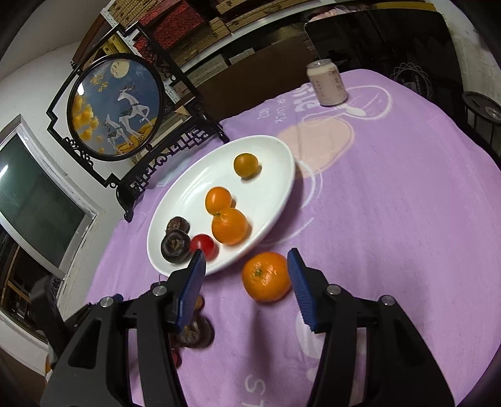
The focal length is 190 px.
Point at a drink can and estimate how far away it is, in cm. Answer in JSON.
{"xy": [322, 72], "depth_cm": 27.4}
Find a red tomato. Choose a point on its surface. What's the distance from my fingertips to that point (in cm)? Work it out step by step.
Where the fingertips would meet: pixel (249, 257), depth ~ 12.9 cm
Red tomato: pixel (202, 242), depth ~ 21.4 cm
Ahead = object depth - fingertip depth = 21.4 - 12.9 = 8.5 cm
Right of the fingertips ~ -5.3 cm
Down from the fingertips ~ 0.7 cm
Total distance = sqrt(ahead**2 + right**2 + down**2) = sqrt(8.5**2 + (-5.3)**2 + 0.7**2) = 10.0 cm
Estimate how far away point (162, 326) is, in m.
0.055
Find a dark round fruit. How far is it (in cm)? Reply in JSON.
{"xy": [174, 248], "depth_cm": 23.3}
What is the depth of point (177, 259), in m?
0.229
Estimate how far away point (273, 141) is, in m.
0.275
